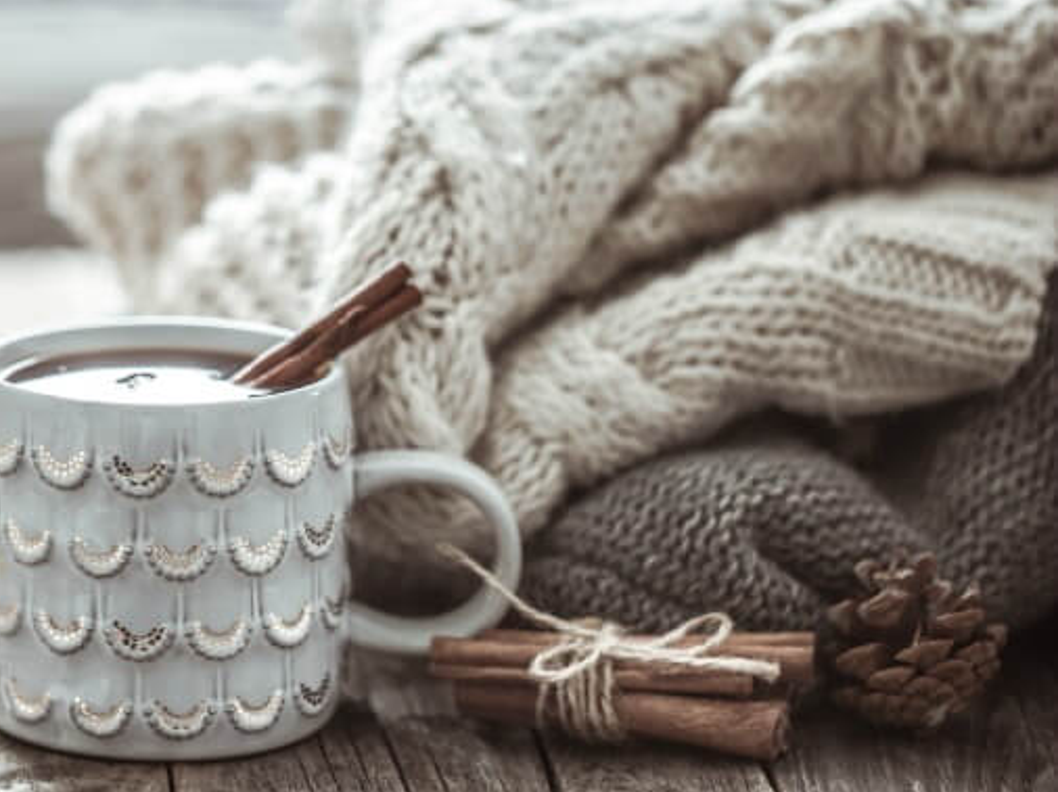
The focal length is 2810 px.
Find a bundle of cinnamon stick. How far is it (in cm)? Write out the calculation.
Location: (642, 688)
Edge pixels: (429, 671), (806, 688)
Apparent span = √((806 - 429)² + (688 - 671)²) = 377 px
Actual span ≈ 8.2 cm
Distance = focal length · actual span / apparent span = 2810 · 8.2 / 377 = 61.1 cm
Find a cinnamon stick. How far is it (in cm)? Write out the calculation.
Location: (538, 642)
Edge pixels: (429, 646), (814, 659)
Apparent span = √((814 - 429)² + (659 - 646)²) = 385 px
Actual span ≈ 8.5 cm
Distance = focal length · actual span / apparent span = 2810 · 8.5 / 385 = 62.0 cm
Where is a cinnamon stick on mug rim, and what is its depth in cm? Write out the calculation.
Location: (333, 331)
Edge pixels: (237, 383), (410, 274)
Apparent span = √((410 - 237)² + (383 - 274)²) = 204 px
Actual span ≈ 4.5 cm
Distance = focal length · actual span / apparent span = 2810 · 4.5 / 204 = 62.0 cm
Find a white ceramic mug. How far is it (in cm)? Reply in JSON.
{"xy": [178, 552], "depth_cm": 59.2}
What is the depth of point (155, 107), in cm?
79.7
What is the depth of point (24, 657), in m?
0.607
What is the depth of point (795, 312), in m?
0.645
